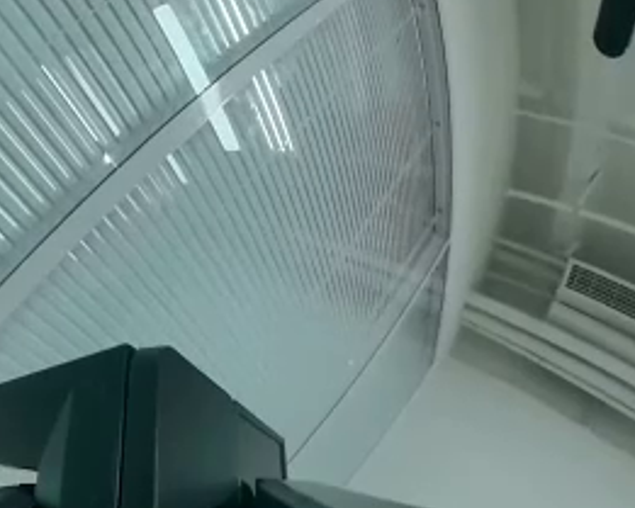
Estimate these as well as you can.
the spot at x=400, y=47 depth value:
102.2 centimeters
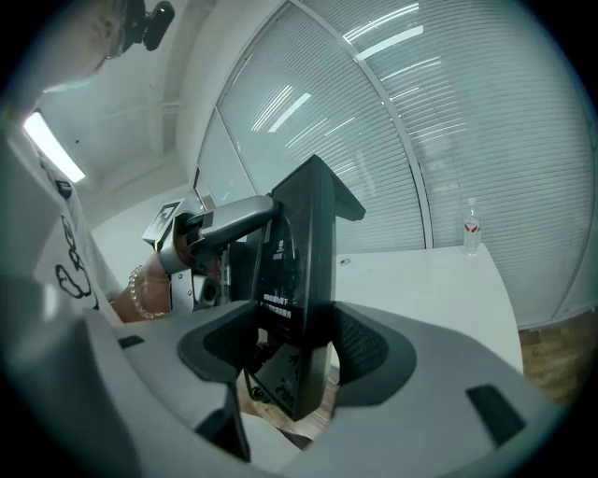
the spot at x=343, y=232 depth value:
88.4 centimeters
